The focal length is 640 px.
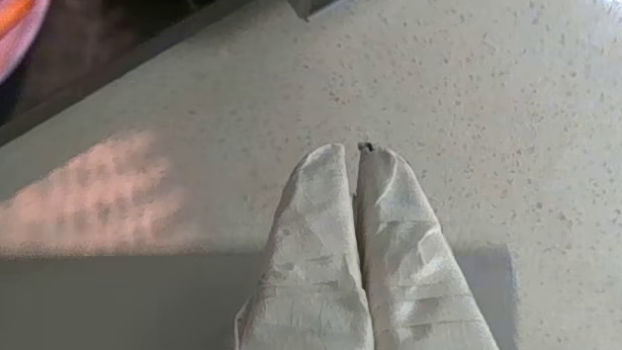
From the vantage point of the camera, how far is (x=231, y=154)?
1.432ft

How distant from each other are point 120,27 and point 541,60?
0.289 m

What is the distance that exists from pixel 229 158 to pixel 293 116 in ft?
0.172

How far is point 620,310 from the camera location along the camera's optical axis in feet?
1.439

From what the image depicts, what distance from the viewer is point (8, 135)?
409mm

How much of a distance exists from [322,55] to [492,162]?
0.457 ft

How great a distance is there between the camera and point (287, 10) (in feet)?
1.470

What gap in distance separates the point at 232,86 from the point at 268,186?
0.073 metres

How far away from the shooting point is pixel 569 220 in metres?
0.445

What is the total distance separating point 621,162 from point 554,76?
7.6cm

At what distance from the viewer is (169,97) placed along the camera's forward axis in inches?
17.22

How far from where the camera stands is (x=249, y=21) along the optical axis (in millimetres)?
446

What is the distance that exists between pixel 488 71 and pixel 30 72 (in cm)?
30.5

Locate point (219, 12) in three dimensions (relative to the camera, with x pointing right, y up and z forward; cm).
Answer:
(-6.3, 11.0, 43.3)

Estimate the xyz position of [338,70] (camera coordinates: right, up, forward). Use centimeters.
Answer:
(1.8, 7.2, 44.6)

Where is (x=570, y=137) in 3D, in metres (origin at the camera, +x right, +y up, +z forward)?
(0.180, 0.026, 0.452)

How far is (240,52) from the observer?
44.3cm

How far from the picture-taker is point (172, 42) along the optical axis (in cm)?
42.3
